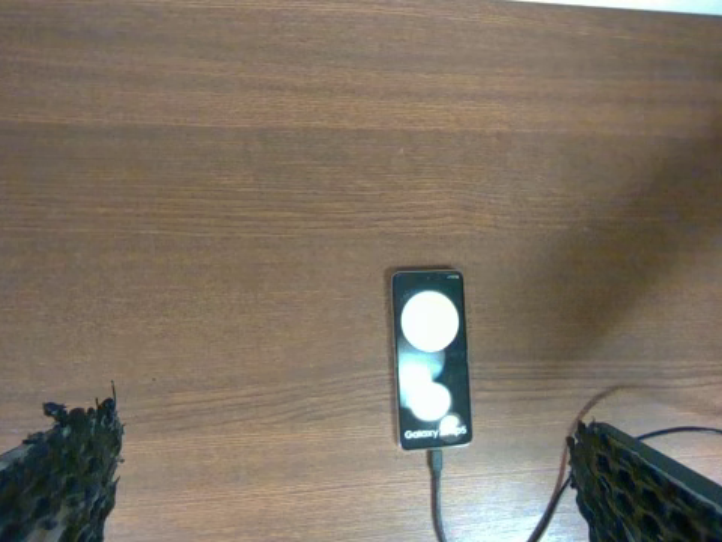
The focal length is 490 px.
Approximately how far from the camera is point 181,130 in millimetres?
448

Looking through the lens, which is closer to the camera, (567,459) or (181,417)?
(181,417)

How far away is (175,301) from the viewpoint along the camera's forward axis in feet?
1.415

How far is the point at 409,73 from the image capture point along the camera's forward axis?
494mm

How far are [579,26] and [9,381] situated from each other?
2.159 ft

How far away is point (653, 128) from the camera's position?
0.538 m

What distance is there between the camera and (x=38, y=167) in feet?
1.387

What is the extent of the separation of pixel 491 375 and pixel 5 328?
1.428ft

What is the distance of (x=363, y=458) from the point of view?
44.6cm

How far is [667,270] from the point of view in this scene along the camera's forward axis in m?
0.522

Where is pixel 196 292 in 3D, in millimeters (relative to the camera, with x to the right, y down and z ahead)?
(-148, 20, 435)

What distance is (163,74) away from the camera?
450mm

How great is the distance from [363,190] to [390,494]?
0.934 ft

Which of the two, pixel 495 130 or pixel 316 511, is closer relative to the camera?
pixel 316 511

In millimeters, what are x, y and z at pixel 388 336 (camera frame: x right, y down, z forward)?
(26, 62, 462)

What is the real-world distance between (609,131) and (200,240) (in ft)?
1.445

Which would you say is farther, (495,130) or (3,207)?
(495,130)

